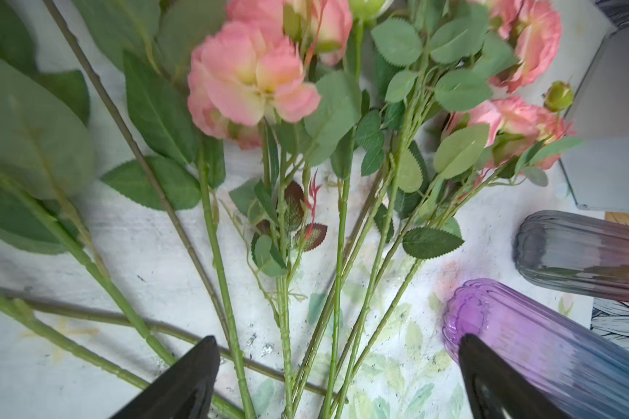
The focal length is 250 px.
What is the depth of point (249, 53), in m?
0.125
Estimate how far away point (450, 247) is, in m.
0.233
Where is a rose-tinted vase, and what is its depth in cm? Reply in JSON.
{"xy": [579, 254], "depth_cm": 29.9}
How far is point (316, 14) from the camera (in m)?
0.145
